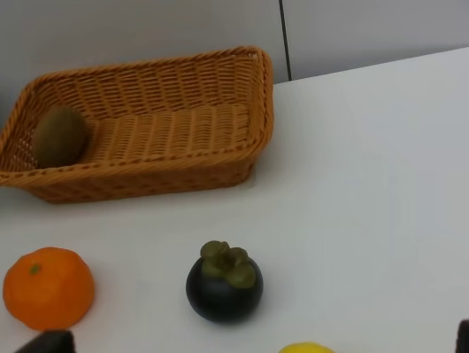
For the orange at <49, 286> to be deleted by the crop, which half of the frame should be trimmed off, right or left?
Left.
Compared with the orange at <49, 286>, which side edge of the frame is the mangosteen closer to, left or right?
Right.
Would making a life-size cutout of the mangosteen as large as the tan basket at <179, 124> really is require scaling it down?
No.
A gripper sweeps horizontally across the image from the right edge to the left edge. Which does it pass first, the kiwi or the mangosteen?
The mangosteen.
Is a right pan the correct fix for the kiwi being off-centre?
No.
The tan basket at <179, 124> is bigger than the mangosteen in real life: true or false?
True.
